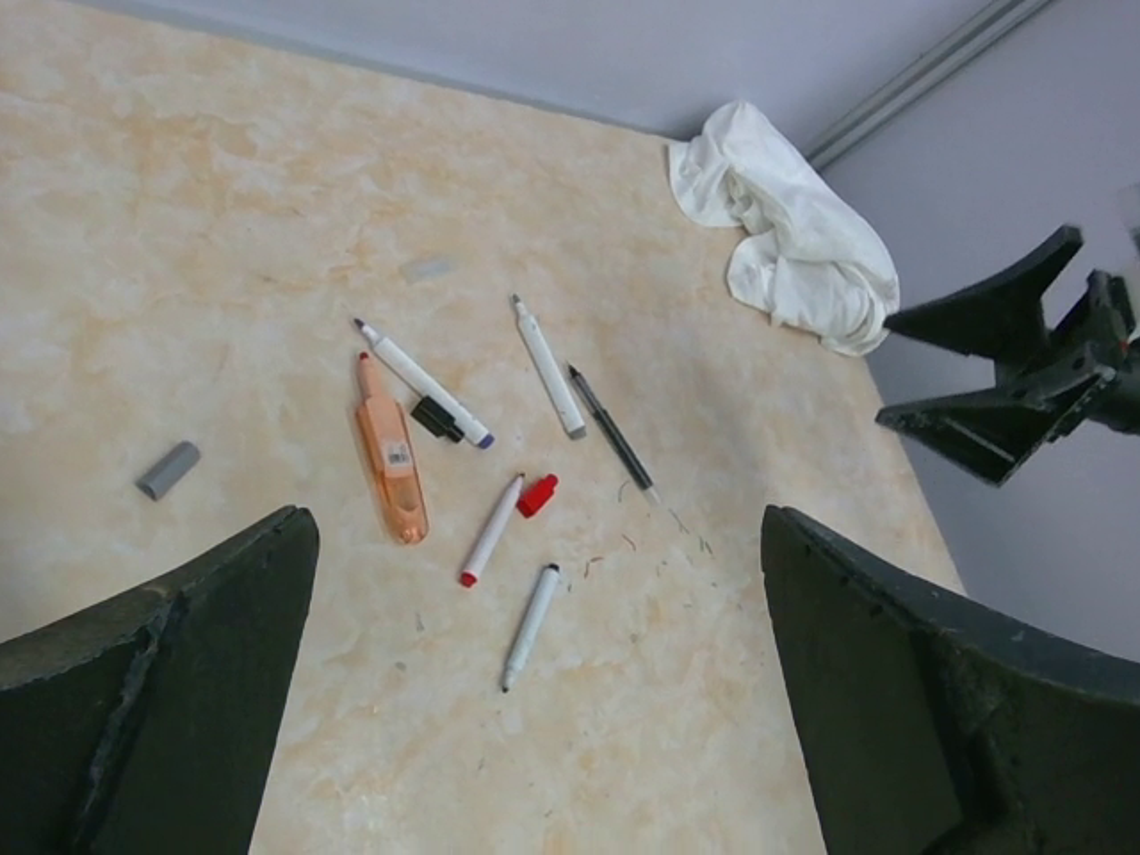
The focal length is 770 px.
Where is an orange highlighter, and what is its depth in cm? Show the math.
Position in the image: (380, 414)
Opposite edges: (363, 353), (414, 542)
Span in pixels = √((414 − 363)² + (542 − 353)²) = 196 px
Actual span ≈ 11.6 cm
Depth = focal length × actual span ÷ span in pixels = 770 × 11.6 ÷ 196 = 45.6 cm
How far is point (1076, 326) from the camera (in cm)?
44.5
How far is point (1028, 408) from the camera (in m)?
0.422
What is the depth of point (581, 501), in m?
0.520
